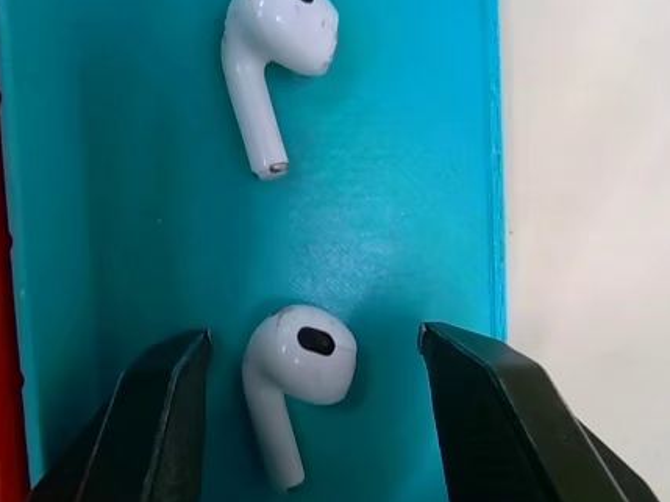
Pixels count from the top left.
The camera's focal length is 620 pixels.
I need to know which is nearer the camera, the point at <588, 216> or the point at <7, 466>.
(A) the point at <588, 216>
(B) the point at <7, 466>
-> (B) the point at <7, 466>
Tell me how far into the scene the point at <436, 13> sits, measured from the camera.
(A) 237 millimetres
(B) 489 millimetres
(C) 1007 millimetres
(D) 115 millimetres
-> (D) 115 millimetres
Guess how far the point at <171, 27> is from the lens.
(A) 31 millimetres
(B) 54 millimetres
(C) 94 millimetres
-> (C) 94 millimetres
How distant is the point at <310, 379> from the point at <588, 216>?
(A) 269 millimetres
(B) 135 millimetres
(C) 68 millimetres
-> (C) 68 millimetres
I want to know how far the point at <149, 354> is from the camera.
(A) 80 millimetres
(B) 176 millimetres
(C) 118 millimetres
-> (A) 80 millimetres
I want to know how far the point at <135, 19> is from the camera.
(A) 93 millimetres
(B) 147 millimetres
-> (A) 93 millimetres
